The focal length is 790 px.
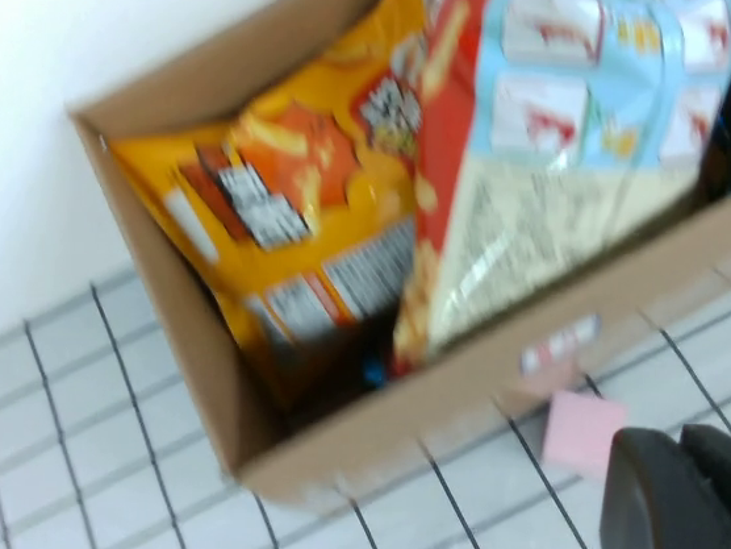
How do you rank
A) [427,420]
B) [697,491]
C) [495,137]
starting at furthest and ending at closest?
[427,420], [495,137], [697,491]

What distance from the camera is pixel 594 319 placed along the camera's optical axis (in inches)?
13.36

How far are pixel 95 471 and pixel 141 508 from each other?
40mm

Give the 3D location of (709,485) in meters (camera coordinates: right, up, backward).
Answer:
(0.040, -0.024, -0.093)

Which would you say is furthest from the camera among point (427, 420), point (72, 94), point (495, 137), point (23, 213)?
point (23, 213)

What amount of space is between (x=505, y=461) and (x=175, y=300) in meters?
0.201

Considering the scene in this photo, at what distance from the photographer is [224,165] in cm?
39.2

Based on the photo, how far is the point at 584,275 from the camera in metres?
0.328

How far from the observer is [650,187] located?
1.063 ft

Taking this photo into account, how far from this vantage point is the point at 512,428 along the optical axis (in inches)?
17.58

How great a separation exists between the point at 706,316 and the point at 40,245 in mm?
390

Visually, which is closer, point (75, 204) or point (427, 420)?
point (427, 420)

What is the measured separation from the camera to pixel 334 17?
0.419m

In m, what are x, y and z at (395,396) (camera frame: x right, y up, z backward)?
(0.011, -0.047, -0.306)

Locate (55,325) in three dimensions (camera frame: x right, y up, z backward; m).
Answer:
(-0.206, -0.034, -0.530)

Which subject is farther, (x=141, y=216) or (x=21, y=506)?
(x=21, y=506)

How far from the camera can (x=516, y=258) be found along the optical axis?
0.321 m

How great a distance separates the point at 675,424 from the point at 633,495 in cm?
36.2

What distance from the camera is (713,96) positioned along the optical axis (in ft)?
1.061

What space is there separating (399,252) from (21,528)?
0.955 feet

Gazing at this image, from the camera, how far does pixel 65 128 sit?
0.410 metres

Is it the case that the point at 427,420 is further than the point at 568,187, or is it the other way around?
the point at 427,420

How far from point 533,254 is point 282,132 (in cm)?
14.1
